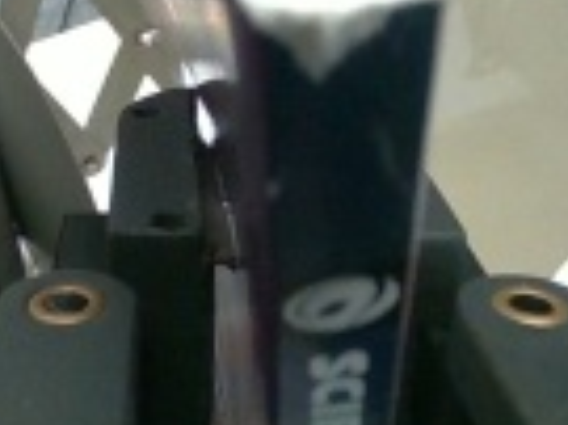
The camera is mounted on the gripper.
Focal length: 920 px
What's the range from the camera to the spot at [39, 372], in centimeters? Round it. 7
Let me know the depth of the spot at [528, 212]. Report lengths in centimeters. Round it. 28
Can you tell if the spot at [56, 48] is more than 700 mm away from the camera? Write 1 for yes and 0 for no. 0
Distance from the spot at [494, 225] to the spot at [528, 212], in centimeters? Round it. 2
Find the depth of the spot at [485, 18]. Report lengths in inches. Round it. 11
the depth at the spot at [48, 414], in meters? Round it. 0.06
